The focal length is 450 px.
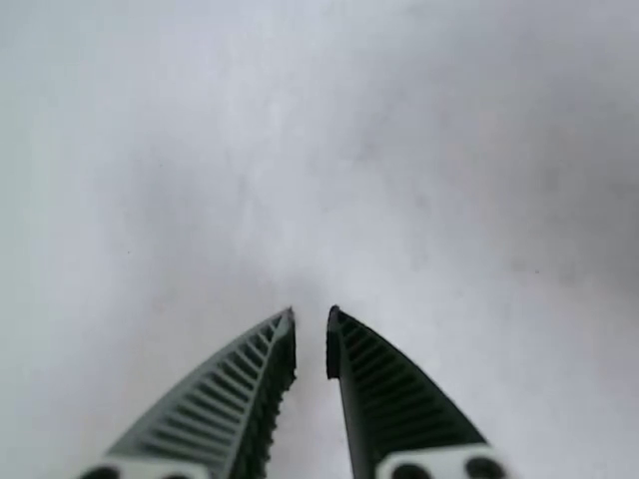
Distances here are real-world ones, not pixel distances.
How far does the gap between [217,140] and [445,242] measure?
0.10 metres

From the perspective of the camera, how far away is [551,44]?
157mm

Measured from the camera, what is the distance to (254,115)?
0.19m

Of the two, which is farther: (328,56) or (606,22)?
(328,56)

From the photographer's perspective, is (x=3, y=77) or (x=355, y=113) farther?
(x=3, y=77)

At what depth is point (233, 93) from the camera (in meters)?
0.20

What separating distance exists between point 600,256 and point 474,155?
0.05 metres

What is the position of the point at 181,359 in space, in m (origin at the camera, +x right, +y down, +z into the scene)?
(-0.053, 0.047, 0.176)

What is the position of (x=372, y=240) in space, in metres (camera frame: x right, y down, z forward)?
(0.020, 0.001, 0.162)

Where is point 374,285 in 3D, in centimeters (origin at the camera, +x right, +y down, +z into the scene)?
(2.0, 1.7, 15.9)

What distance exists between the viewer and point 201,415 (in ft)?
0.30

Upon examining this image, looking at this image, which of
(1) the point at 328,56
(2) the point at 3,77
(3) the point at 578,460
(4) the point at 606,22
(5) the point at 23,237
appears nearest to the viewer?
(3) the point at 578,460

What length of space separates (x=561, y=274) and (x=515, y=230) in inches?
0.76

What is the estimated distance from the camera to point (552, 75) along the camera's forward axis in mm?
155

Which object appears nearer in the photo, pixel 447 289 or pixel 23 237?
pixel 447 289

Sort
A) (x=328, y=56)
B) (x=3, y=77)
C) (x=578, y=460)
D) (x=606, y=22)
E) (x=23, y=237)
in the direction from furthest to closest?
(x=3, y=77), (x=23, y=237), (x=328, y=56), (x=606, y=22), (x=578, y=460)

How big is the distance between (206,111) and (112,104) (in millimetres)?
52

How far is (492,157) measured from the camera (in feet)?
0.51

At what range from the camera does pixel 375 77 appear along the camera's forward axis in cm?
17.5

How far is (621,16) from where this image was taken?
5.96 inches

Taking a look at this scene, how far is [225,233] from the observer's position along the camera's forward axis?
0.596ft

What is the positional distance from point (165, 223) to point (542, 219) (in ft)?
0.47

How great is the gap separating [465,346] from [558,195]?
58mm
